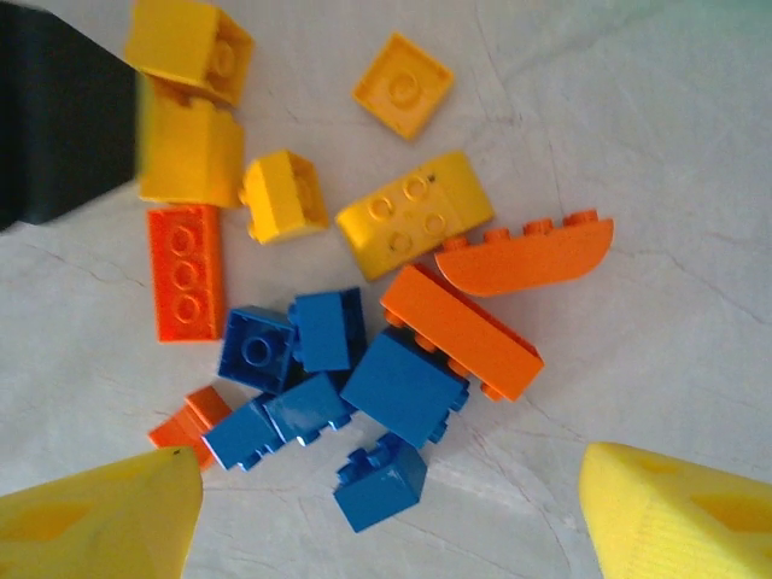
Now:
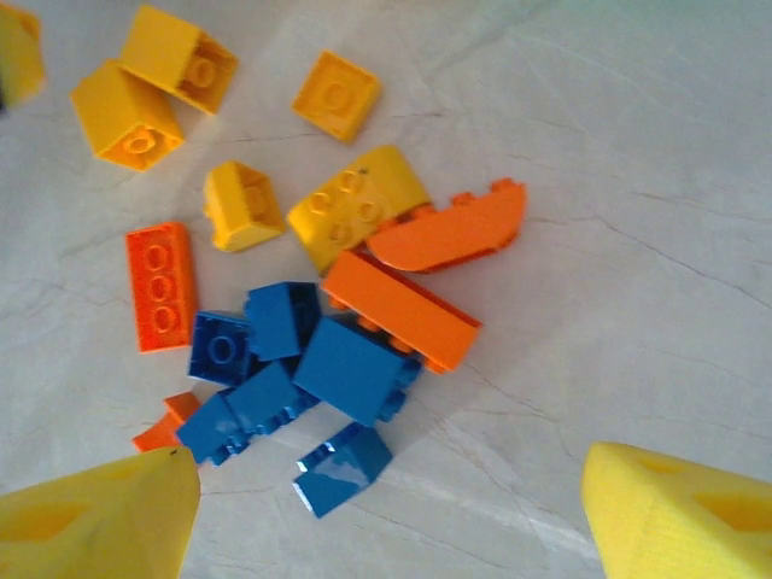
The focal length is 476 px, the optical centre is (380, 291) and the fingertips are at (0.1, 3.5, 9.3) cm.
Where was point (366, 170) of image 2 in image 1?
[433, 178]
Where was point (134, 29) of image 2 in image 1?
out of view
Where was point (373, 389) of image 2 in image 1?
[427, 411]
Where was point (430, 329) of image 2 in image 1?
[492, 357]
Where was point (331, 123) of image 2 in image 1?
[393, 117]
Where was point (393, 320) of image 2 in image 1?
[455, 343]
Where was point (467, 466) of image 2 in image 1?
[502, 482]
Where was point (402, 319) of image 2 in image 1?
[464, 343]
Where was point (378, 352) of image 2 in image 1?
[435, 375]
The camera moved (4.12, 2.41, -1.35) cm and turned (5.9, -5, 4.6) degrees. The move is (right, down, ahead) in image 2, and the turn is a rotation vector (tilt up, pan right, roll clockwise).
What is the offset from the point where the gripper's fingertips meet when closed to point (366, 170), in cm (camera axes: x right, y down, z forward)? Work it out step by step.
In image 1: (433, 178)
Lens distortion: small
Without the rotation = (433, 178) rotated by (-5.9, 5, -4.6) degrees = (467, 222)
Disparity in x = 467 - 366 = 101 px
Pixels from centre = 467 - 380 = 87 px
Depth = (focal length · move right - pixels from centre · move ahead) / disparity = (476 · 4.12 - 87 · (-1.35)) / 101 = (1961.12 - (-117.45)) / 101 = 2078.57 / 101 = 20.6 cm
Right of the camera = (x - centre x) · depth / focal length = (366 - 380) · 20.6 / 476 = -0.6 cm
Down from the camera = (y - centre y) · depth / focal length = (170 - 291) · 20.6 / 476 = -5.2 cm
Offset = (right, down, depth) - fingertips = (-0.6, -5.2, 20.6) - (0.1, 3.5, 9.3) = (-0.7, -8.7, 11.3) cm
Between the fingers? no
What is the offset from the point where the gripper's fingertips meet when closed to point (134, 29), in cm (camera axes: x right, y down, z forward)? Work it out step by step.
In image 1: out of view, so can't triangulate
Depth by eye ≈ 22.4 cm
Right of the camera ≈ -11.7 cm
Down from the camera ≈ -12.5 cm
Offset = (right, down, depth) - fingertips = (-11.7, -12.5, 22.4) - (0.1, 3.5, 9.3) = (-11.8, -16.0, 13.1) cm
Between the fingers? no
